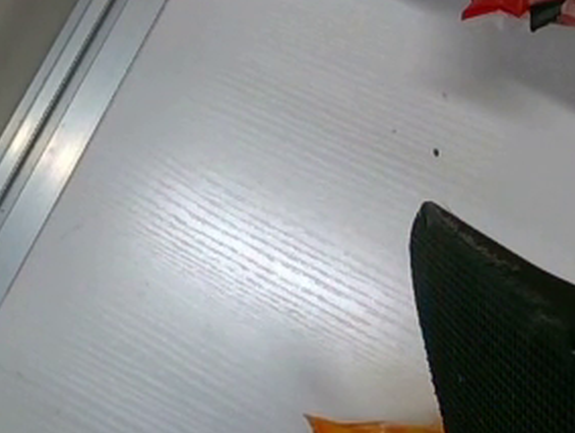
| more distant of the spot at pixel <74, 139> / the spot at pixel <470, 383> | the spot at pixel <74, 139> |
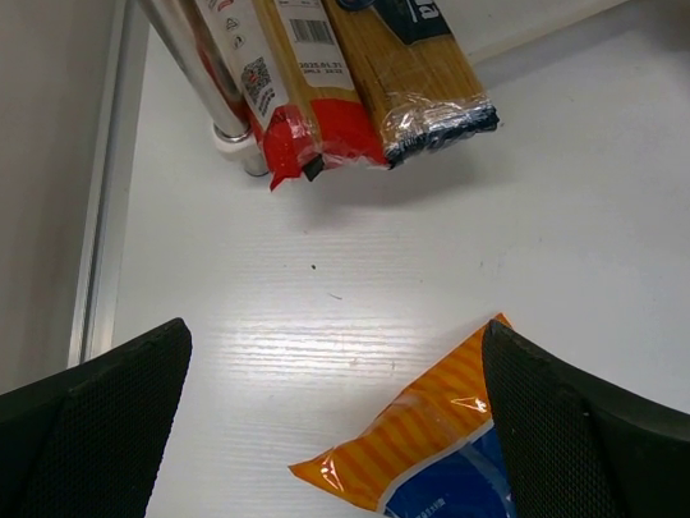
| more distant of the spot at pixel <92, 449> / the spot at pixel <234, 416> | the spot at pixel <234, 416> |
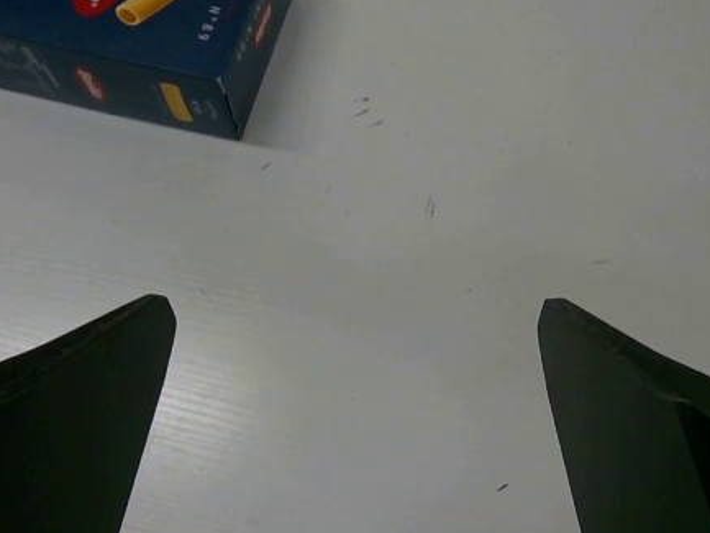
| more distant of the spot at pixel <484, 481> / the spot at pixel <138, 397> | the spot at pixel <484, 481> |
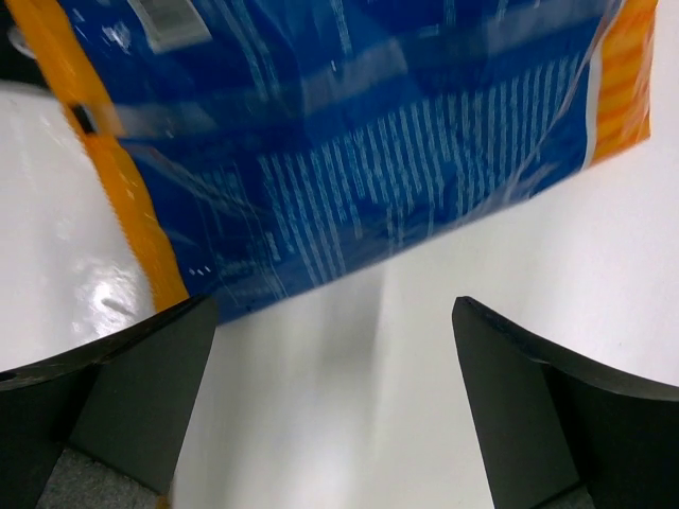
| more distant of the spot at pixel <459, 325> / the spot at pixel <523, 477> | the spot at pixel <459, 325> |
